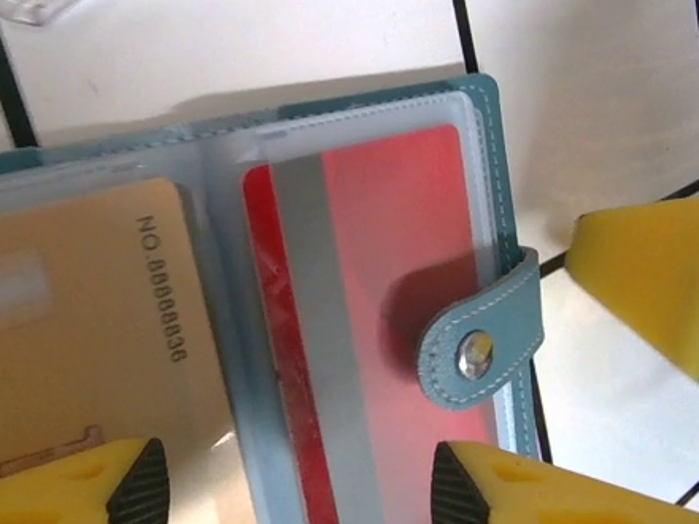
Operator: Checking: how far is the holder at column 496, row 319 from my camera right now?
Robot: 13.7 cm
Operator: How far back is the spot at column 621, row 437 relative to the spot at column 16, row 142, as seen by the camera?
Robot: 10.4 cm
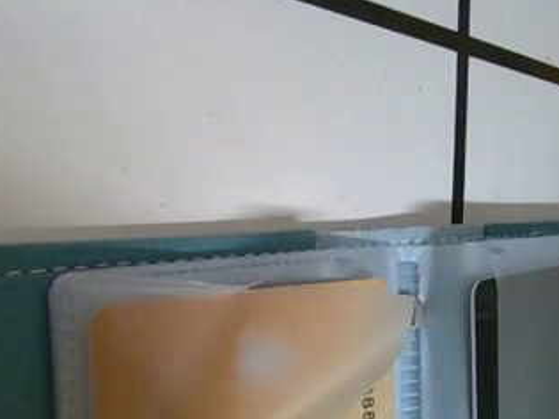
Operator: Checking: how far is the spot at column 529, row 370 from my camera right now?
Robot: 15.1 cm
Operator: How far back is the spot at column 433, row 254 relative to the tan plastic card at column 235, row 409, as seen by the camera?
Robot: 3.3 cm
